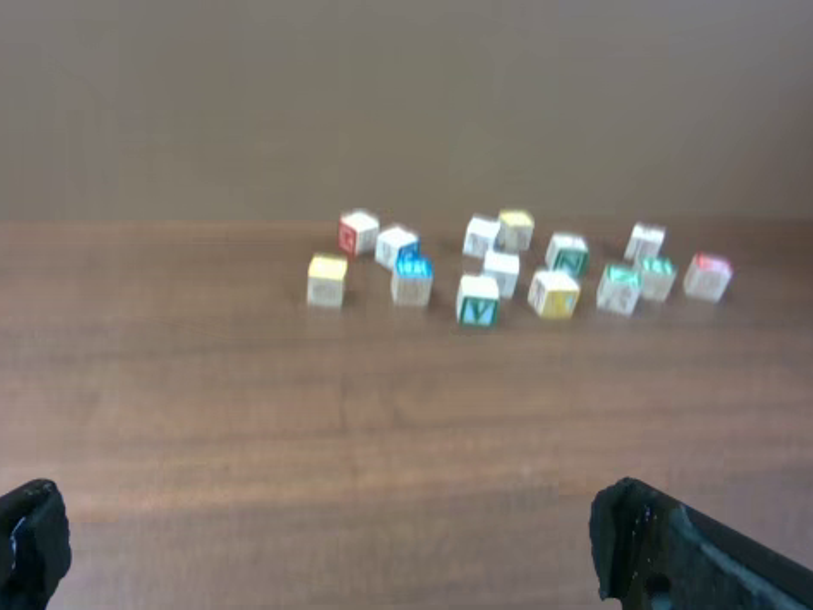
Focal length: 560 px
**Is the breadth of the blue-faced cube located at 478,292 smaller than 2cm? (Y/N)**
N

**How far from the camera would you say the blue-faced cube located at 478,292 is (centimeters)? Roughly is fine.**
46cm

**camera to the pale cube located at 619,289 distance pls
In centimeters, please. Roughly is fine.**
49cm

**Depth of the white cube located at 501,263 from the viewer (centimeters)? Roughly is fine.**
50cm

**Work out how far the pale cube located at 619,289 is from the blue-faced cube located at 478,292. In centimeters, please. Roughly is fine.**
14cm

